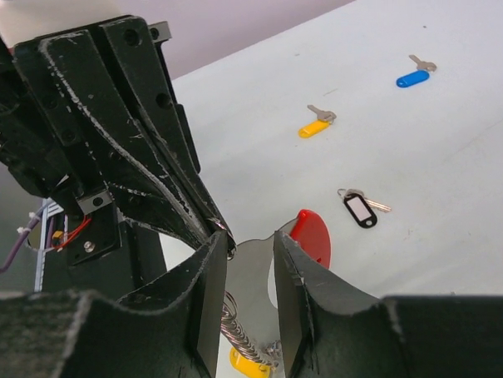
Query: Ranking the objects by how close they appear to the image's bottom edge, closest first, does the blue key at [420, 76] rank above the small black-rimmed oval tag at [356, 203]?
Result: no
Query: In the camera image, does the blue key at [420, 76] fail to be on the gripper's right?
Result: no
Query: If the camera pans right, does the small black-rimmed oval tag at [356, 203] leave the frame later or earlier than whatever is at the centre right now?
Result: later
